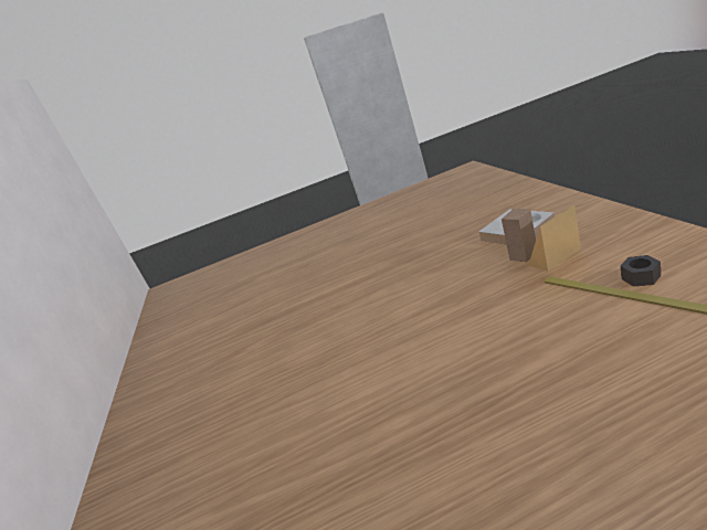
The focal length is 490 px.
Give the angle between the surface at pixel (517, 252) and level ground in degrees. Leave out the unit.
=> 90
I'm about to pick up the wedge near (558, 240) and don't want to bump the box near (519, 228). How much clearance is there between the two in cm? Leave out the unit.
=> 0.8
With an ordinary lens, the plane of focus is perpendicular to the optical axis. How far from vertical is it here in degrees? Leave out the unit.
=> 23
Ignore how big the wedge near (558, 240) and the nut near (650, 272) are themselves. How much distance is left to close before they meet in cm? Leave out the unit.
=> 9.1
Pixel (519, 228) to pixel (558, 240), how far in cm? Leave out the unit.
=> 5.5
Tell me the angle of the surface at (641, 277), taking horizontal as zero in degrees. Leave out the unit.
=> 89
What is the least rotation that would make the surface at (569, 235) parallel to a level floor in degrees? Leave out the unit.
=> 90
